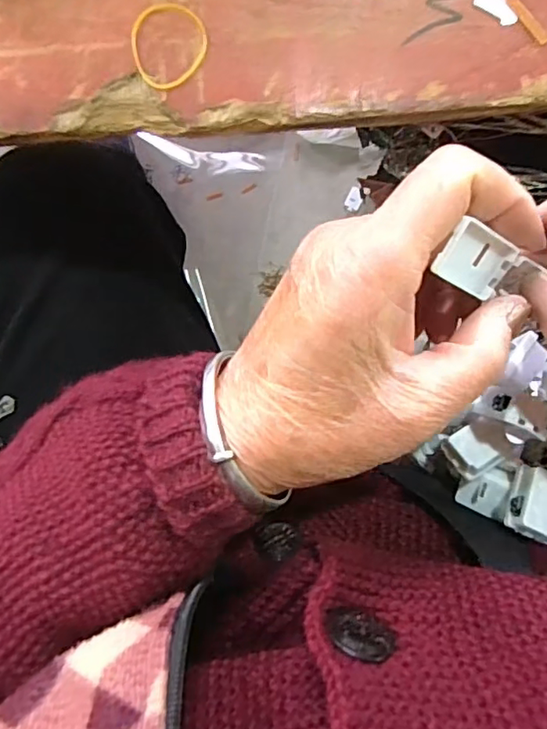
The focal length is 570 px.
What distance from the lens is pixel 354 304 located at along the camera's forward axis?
15.7 centimetres

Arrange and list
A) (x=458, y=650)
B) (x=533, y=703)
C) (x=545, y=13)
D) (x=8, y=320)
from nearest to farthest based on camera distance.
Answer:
(x=533, y=703), (x=458, y=650), (x=545, y=13), (x=8, y=320)

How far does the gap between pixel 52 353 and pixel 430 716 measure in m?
0.23

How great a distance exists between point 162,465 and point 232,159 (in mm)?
632

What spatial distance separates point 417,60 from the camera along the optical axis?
205mm

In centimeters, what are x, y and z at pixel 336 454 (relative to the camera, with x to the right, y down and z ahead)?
(1.9, 2.7, 17.4)

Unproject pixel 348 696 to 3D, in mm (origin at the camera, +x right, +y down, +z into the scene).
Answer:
(20, 86, 153)

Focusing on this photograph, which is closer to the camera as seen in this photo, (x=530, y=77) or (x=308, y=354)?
(x=308, y=354)

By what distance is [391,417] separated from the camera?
0.17 meters

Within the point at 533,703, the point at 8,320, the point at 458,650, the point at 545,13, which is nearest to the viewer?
the point at 533,703

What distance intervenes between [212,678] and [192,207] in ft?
2.18

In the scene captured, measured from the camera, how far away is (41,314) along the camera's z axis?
296 millimetres

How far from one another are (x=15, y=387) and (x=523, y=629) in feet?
0.85

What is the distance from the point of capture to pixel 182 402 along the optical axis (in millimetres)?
187

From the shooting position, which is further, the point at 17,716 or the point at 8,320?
the point at 8,320

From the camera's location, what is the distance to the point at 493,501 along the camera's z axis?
25.1 cm

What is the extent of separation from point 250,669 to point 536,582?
10.0cm

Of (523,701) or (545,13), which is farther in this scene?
(545,13)

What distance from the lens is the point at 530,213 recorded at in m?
0.17

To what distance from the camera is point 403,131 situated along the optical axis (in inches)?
10.11

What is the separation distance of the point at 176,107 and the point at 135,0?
0.04 m

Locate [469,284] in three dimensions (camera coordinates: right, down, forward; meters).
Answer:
(0.063, -0.026, 0.180)

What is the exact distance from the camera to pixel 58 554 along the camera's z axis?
0.19 meters
